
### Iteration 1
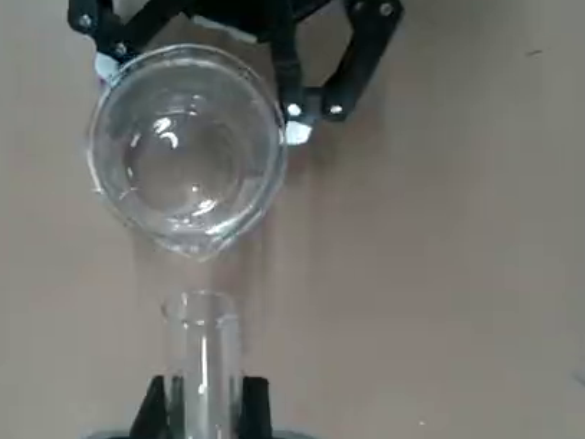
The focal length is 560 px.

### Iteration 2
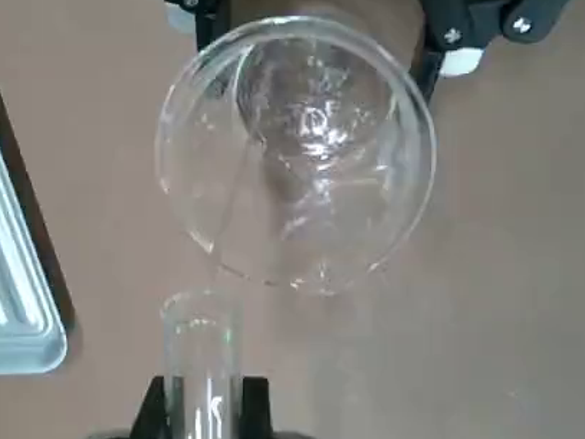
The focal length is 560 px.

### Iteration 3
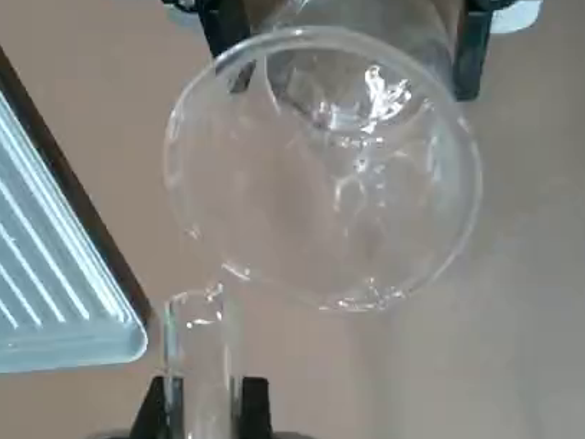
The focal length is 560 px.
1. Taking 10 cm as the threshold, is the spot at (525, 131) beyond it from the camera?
Yes
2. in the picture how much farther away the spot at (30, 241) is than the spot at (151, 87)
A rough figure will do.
6 cm
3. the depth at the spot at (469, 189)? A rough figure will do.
13 cm
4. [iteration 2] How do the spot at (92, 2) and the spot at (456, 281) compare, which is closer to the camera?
The spot at (92, 2)
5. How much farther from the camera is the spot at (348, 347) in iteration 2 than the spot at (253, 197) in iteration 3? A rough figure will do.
14 cm
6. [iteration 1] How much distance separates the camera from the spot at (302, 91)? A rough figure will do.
26 cm
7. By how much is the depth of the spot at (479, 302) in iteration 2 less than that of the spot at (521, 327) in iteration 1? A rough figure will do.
7 cm
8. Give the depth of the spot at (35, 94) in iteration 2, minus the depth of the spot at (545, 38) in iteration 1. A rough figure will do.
-9 cm
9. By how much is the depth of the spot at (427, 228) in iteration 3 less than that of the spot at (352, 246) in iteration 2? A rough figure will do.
3 cm
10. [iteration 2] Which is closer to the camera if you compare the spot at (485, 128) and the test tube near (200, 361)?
The test tube near (200, 361)
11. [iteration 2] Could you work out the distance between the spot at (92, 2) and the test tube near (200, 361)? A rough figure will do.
18 cm
